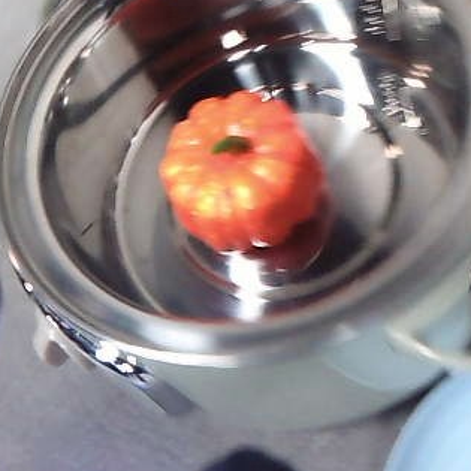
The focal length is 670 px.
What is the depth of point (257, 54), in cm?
39.5
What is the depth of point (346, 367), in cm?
25.4
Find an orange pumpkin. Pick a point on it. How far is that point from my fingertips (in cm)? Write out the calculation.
Where the fingertips would meet: pixel (237, 277), depth ≈ 13.4 cm
Orange pumpkin: pixel (241, 168), depth ≈ 30.8 cm
Ahead = object depth - fingertip depth = 30.8 - 13.4 = 17.4 cm
Right of the fingertips ≈ 0.2 cm
Down from the fingertips ≈ -1.6 cm
Distance = √(ahead² + right² + down²) = √(17.4² + 0.2² + (-1.6)²) = 17.5 cm
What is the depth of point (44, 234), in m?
0.297
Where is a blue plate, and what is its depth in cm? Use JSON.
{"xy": [456, 455], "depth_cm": 31.6}
